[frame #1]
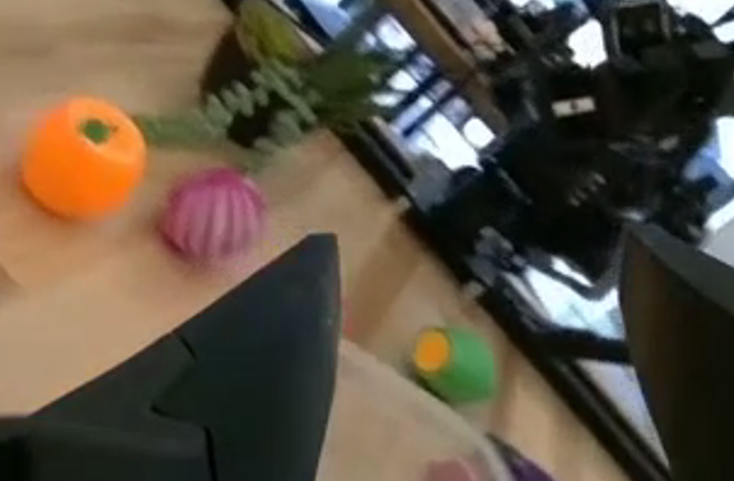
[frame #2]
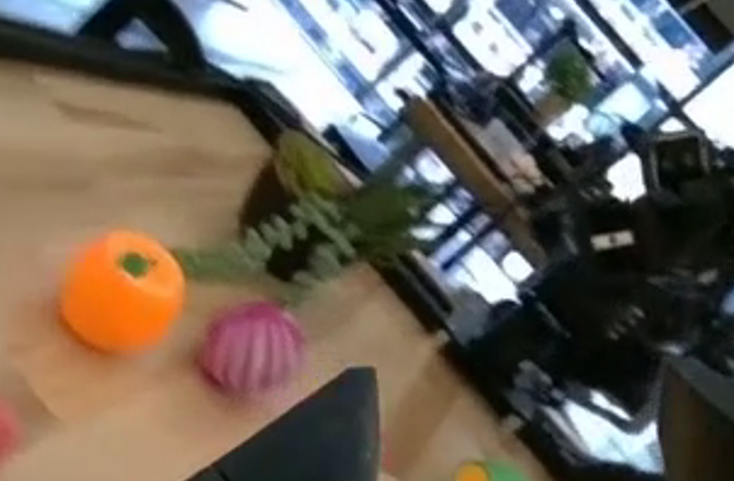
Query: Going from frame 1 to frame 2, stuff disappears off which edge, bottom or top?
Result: bottom
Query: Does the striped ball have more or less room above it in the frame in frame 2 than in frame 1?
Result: more
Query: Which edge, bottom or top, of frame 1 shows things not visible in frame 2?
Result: bottom
